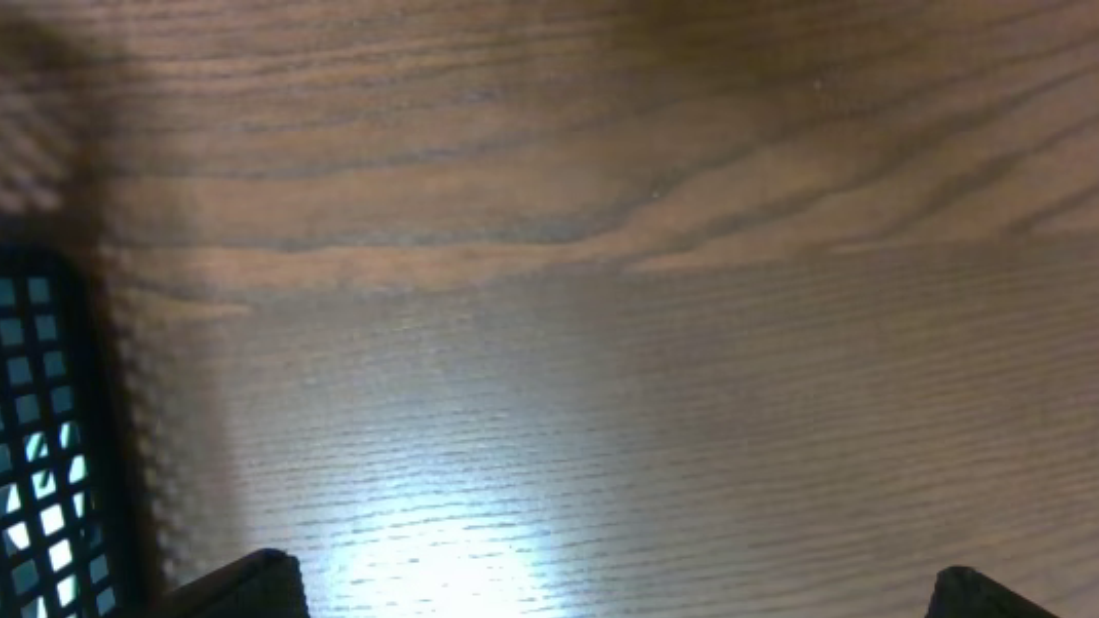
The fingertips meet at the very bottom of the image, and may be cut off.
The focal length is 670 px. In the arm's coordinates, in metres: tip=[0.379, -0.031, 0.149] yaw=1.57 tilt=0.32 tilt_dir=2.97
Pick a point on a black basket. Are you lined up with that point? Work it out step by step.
Black basket: pixel (48, 524)
Going straight down, the gripper lands at: (588, 412)
Gap right in the image ≈ -0.177 m
Gap up in the image ≈ -0.030 m
Image right, in the arm's axes = (cos(yaw), sin(yaw)) = (cos(1.57), sin(1.57)) = (0.001, 1.000)
Image up, in the arm's axes = (-sin(yaw), cos(yaw)) = (-1.000, 0.001)
Move = gap right × image right + gap up × image up = -0.177 × (0.001, 1.000) + (-0.030) × (-1.000, 0.001) = (0.030, -0.177) m
Target = tip + move = (0.379, -0.031) + (0.030, -0.177) = (0.409, -0.208) m
Distance to move = √(0.030² + (-0.177)²) = 0.180 m
Lined up (within 0.02 m)? 0.180 ≥ 0.02, so no
